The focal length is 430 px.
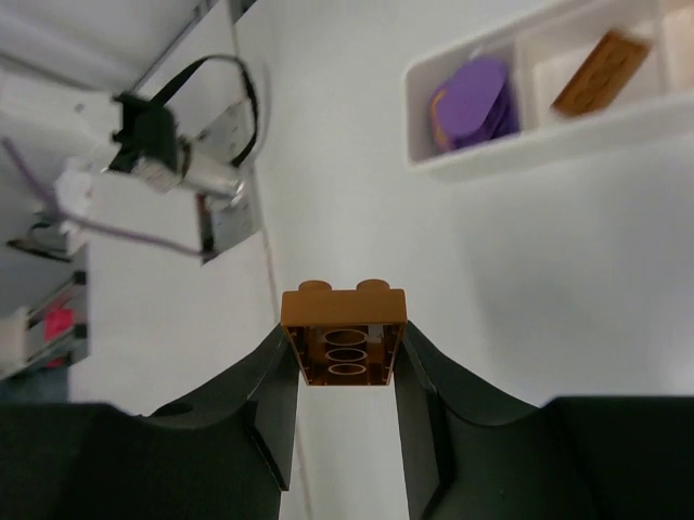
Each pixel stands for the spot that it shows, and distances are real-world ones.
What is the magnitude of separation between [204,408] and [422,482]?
48 millimetres

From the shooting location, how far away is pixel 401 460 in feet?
1.25

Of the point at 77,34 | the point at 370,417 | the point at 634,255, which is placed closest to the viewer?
the point at 634,255

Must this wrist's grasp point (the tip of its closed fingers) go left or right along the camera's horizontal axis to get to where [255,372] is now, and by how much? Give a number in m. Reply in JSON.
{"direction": "left", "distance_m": 0.019}

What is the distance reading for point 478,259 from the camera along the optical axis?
0.36 meters

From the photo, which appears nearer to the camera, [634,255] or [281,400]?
[281,400]

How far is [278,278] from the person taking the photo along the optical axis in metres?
0.51

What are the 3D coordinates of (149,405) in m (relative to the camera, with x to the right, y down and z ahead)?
(-0.315, 0.215, 0.647)

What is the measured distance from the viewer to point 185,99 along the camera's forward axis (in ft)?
2.19

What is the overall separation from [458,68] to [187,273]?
18.54 inches

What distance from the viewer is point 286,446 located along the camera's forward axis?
107mm

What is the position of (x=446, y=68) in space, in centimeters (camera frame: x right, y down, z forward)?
(7.5, -16.2, 35.0)

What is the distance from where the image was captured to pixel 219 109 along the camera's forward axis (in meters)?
0.61

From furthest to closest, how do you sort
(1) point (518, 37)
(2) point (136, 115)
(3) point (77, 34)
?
(3) point (77, 34) > (2) point (136, 115) > (1) point (518, 37)

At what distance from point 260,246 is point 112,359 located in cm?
42.3

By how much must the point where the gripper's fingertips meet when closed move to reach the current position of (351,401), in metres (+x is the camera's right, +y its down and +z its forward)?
(0.000, 0.113, 0.273)

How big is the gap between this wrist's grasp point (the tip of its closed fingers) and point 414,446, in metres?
0.06

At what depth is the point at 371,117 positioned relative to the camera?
44.9cm

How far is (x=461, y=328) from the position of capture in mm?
360

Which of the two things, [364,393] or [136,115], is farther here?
[136,115]

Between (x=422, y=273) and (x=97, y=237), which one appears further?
(x=97, y=237)

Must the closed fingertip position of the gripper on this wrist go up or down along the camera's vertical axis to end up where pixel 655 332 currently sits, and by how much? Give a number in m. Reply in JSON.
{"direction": "down", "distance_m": 0.022}

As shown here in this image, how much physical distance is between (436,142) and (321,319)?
30.6 cm

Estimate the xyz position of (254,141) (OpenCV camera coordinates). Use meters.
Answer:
(-0.128, -0.158, 0.540)

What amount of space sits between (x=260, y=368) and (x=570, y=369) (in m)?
0.28

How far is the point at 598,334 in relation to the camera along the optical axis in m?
0.30

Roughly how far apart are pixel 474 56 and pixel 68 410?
0.37 metres
